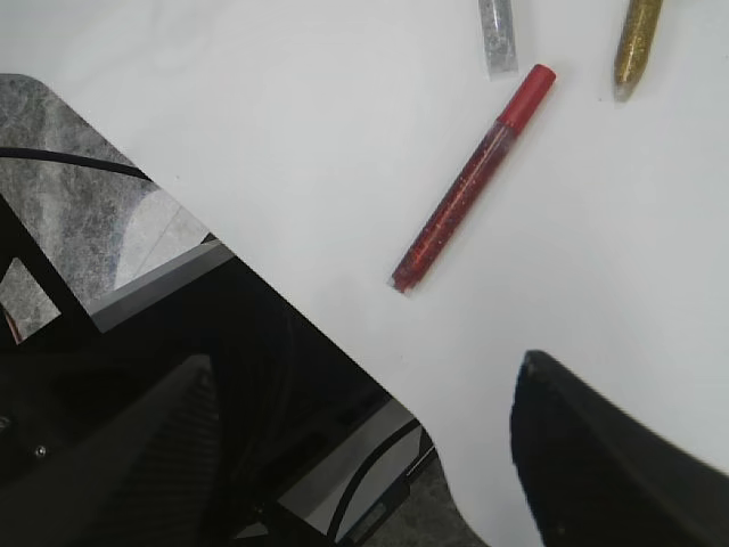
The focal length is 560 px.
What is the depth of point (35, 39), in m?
0.362
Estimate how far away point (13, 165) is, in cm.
127.7
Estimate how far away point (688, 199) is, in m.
0.264
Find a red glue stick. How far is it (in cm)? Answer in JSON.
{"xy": [473, 178], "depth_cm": 27.8}
